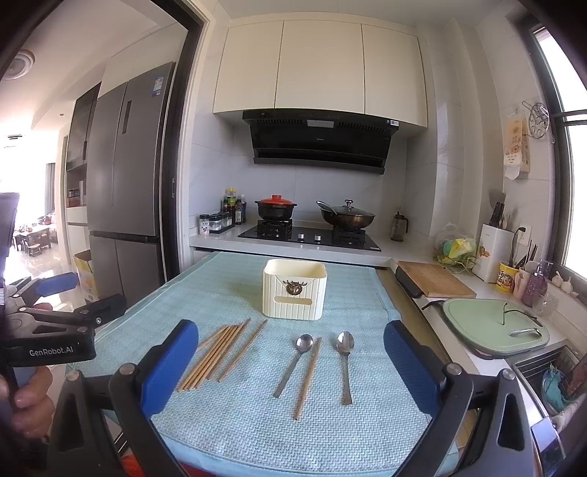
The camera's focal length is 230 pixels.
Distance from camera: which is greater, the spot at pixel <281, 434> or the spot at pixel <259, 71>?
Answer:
spot at pixel <259, 71>
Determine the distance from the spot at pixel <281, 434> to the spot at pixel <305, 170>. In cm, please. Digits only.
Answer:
150.8
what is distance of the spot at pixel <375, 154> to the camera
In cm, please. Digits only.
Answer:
126.0
